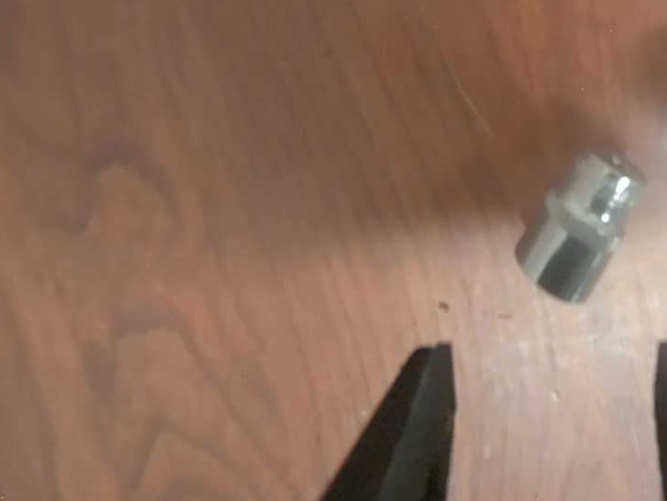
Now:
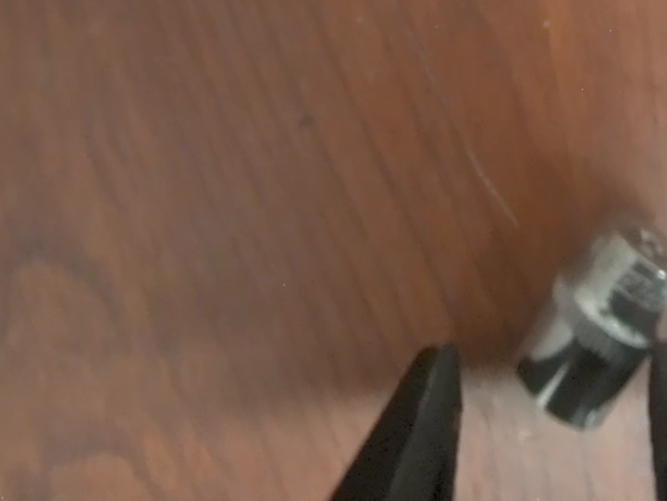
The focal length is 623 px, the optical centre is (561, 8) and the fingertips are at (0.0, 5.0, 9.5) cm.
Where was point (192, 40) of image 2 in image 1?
out of view
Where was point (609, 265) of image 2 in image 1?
[590, 179]
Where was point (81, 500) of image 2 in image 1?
[141, 368]
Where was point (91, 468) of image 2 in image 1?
[150, 340]
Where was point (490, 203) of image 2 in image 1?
[470, 116]
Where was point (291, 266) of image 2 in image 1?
[314, 168]
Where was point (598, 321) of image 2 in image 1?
[583, 218]
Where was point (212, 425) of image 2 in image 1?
[248, 302]
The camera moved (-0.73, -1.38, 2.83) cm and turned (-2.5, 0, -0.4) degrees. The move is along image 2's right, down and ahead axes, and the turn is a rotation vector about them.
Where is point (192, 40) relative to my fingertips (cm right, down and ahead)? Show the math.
Same point in image 1: out of view, so can't triangulate
Depth by eye ≈ 9.3 cm
Right of the camera = (x - centre x) * depth / focal length = (192 - 561) * 9.3 / 623 = -5.5 cm
Down from the camera = (y - centre y) * depth / focal length = (40 - 8) * 9.3 / 623 = 0.5 cm
From the fingertips = (right, down, depth) - fingertips = (-5.5, 0.5, 9.3) - (0.0, 5.0, 9.5) = (-5.5, -4.5, -0.2) cm
Would closing now pinch that exact spot? no
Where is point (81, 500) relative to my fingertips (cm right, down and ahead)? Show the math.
Same point in image 1: (141, 368)
Lens distortion: small
Corrected for the turn = (141, 368) rotated by (2.5, 0, 0.4) degrees = (149, 330)
Parallax in y = 330 - 500 = -170 px
Pixels from centre = 330 - 8 = 322 px
Depth = (focal length * move down - pixels from centre * move ahead) / parallax = (623 * (-1.38) - 322 * 2.83) / (-170) = (-859.74 - 911.26) / (-170) = -1771 / (-170) = 10.4 cm
Right of the camera ≈ -8.0 cm
Down from the camera ≈ 7.7 cm
From the fingertips = (right, down, depth) - fingertips = (-8.0, 7.7, 10.4) - (0.0, 5.0, 9.5) = (-8.0, 2.7, 0.9) cm
Would closing now pinch that exact spot? no
